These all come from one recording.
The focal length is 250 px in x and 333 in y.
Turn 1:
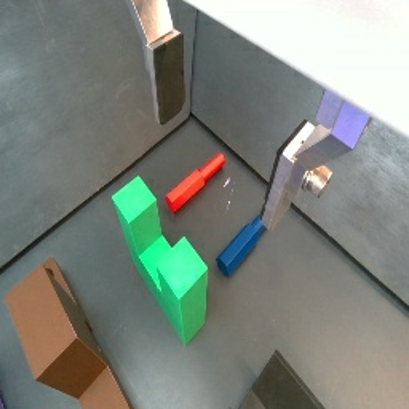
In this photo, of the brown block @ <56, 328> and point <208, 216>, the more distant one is point <208, 216>.
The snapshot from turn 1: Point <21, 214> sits 0.305 m from the camera.
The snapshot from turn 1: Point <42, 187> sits 0.316 m from the camera.
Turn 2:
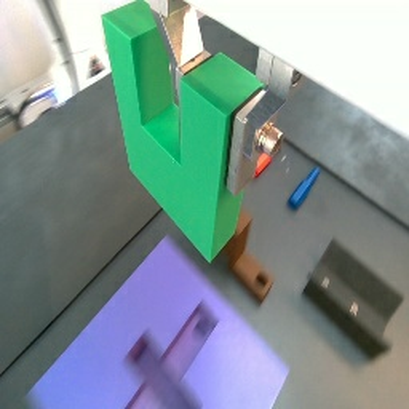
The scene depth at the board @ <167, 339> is 0.334 m.
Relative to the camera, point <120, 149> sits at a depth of 0.443 m.
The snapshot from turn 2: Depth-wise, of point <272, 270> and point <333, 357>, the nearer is point <333, 357>.
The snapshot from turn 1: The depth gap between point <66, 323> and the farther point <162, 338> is 0.093 m.
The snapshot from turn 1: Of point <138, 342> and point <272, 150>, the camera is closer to point <138, 342>.
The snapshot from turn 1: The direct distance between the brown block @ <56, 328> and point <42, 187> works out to 0.191 m.
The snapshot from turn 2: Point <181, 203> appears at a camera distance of 0.187 m.
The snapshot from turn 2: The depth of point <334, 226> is 0.489 m.
